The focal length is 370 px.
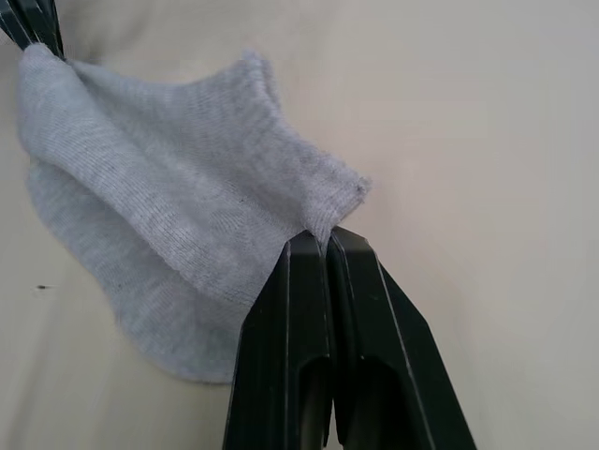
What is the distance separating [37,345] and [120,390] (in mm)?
50

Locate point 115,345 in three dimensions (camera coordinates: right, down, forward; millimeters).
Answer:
(-63, 42, 126)

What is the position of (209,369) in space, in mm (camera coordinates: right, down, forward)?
(-26, 42, 105)

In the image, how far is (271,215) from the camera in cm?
10.3

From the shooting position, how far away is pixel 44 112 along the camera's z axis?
138 mm

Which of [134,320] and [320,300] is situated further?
[134,320]

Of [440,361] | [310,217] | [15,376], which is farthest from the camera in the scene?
[15,376]

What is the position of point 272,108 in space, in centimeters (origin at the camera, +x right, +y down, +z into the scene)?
(-0.7, -3.1, 10.0)

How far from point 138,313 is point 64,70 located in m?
0.11

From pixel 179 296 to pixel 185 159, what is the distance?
0.04 meters

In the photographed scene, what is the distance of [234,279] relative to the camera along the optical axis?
9.9 centimetres

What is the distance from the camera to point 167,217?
10.7cm

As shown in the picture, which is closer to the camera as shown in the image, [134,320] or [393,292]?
[393,292]

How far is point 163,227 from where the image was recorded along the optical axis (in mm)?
106

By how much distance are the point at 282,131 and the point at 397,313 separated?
57 millimetres

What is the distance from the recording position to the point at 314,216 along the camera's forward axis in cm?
8.7

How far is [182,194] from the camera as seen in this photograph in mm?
113

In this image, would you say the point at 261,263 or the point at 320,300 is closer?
the point at 320,300

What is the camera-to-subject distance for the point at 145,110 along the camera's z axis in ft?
0.43

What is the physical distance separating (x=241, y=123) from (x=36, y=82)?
0.331 feet

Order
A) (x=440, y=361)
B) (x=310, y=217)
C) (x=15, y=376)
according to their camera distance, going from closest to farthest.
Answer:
(x=440, y=361), (x=310, y=217), (x=15, y=376)

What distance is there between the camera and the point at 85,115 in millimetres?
134

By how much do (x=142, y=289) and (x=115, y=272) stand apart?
1.6 cm
